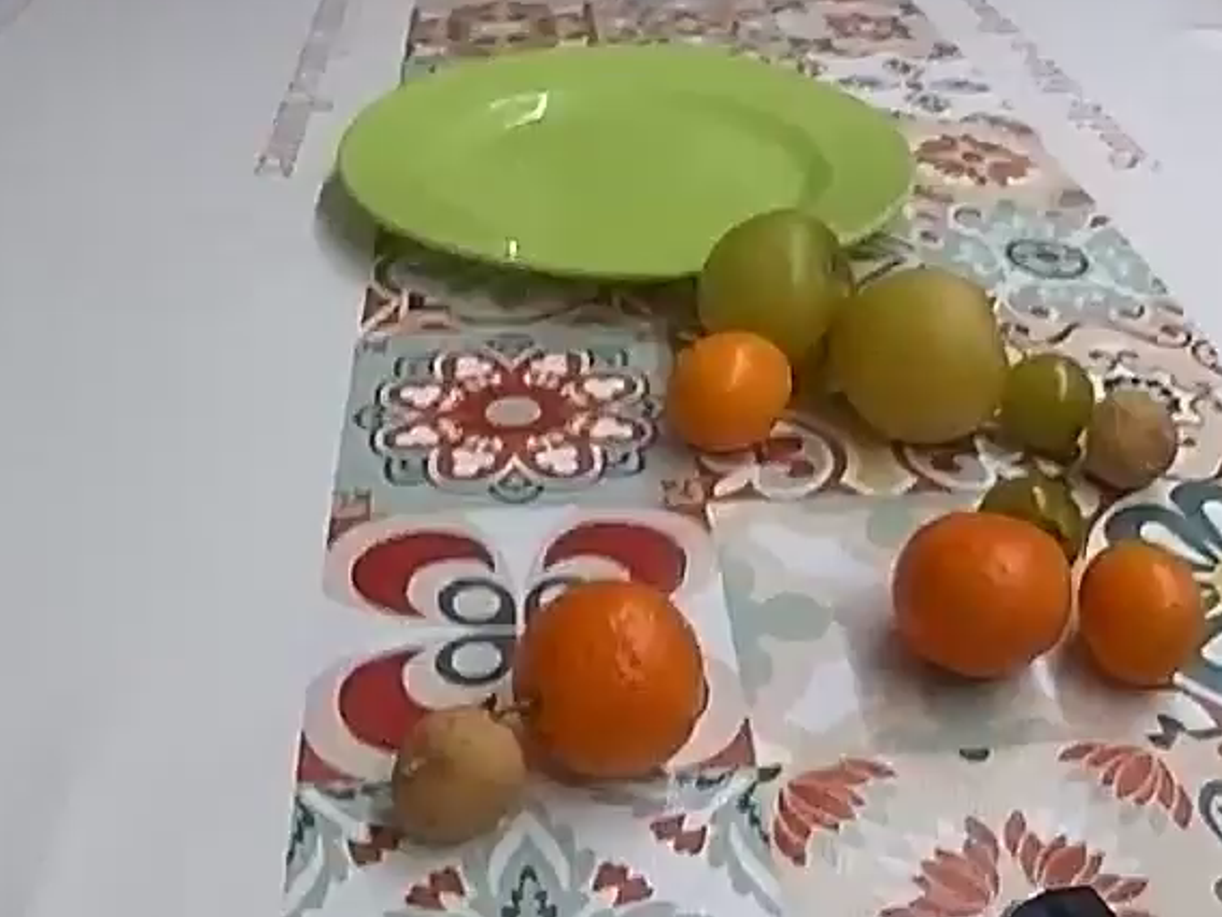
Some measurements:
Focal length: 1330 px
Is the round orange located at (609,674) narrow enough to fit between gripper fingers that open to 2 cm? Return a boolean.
false

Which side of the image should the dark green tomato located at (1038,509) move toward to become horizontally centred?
left

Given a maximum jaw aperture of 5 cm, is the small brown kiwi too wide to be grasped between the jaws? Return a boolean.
false

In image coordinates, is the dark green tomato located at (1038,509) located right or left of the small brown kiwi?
right

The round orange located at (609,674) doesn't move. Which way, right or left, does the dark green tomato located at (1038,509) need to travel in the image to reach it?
left

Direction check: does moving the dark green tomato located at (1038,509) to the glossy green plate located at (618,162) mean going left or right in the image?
left

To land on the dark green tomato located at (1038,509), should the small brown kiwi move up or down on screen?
up

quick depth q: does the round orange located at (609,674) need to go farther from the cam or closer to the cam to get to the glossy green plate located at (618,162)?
farther

